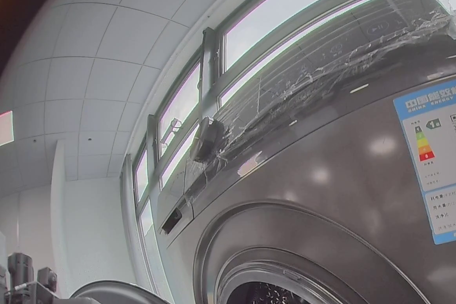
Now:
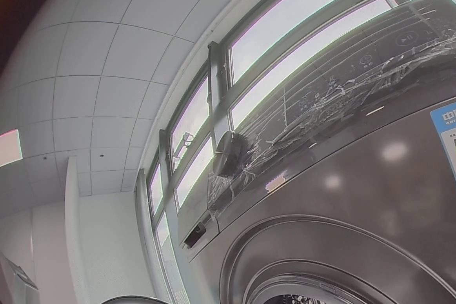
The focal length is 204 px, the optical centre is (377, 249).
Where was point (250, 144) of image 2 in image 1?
[225, 130]
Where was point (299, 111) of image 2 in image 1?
[270, 98]
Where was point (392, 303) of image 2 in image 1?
[352, 293]
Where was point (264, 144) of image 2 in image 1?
[237, 131]
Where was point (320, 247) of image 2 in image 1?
[285, 234]
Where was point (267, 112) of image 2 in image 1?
[243, 99]
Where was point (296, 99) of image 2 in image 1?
[269, 87]
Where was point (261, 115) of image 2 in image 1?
[238, 102]
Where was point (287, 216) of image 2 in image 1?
[255, 202]
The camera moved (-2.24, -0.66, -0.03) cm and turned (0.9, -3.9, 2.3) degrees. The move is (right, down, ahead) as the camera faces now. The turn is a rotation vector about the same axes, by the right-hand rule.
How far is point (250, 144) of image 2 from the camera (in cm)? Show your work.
In image 1: (225, 130)
Lens distortion: too large to triangulate
Depth ≈ 19.3 cm
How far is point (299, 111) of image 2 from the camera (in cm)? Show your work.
In image 1: (270, 98)
Lens distortion: too large to triangulate
Depth ≈ 15.9 cm
